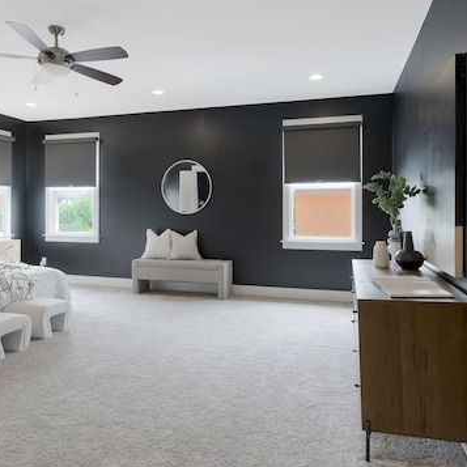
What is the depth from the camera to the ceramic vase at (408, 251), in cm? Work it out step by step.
Edge pixels: (409, 231), (409, 271)
Real span across the line of sight ~ 29.8 cm
Span in pixels = 271 - 231 = 40 px
Focal length ~ 430 px
Distance = focal length * real span / span in pixels = 430 * 29.8 / 40 = 320.4 cm
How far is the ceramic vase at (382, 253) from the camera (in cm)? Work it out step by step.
Edge pixels: (381, 240), (381, 269)
Real span across the line of sight ~ 24.1 cm
Span in pixels = 269 - 240 = 29 px
Distance = focal length * real span / span in pixels = 430 * 24.1 / 29 = 357.3 cm
